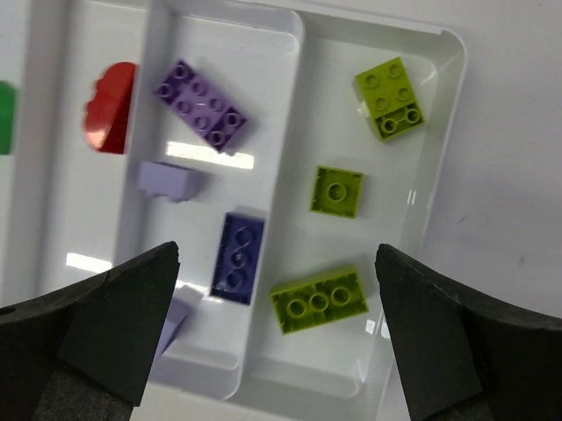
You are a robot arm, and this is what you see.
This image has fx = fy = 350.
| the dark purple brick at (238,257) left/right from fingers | 3.1 cm to the left |
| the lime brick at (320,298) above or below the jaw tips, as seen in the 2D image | below |
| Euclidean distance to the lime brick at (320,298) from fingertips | 11.0 cm |
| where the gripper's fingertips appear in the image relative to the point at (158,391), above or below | above |
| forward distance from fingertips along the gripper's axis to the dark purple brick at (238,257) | 5.3 cm |
